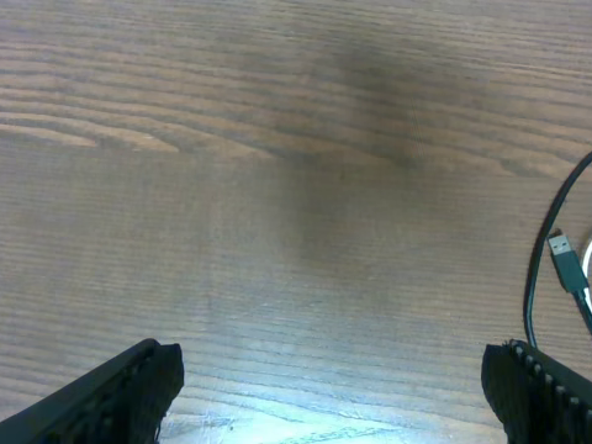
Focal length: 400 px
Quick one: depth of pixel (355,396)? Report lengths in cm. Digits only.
26.7
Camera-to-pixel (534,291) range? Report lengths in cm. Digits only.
27.0
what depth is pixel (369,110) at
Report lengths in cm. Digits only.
30.5
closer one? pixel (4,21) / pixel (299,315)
pixel (299,315)
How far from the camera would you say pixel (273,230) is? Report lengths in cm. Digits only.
29.3
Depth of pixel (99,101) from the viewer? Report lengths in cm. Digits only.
32.3
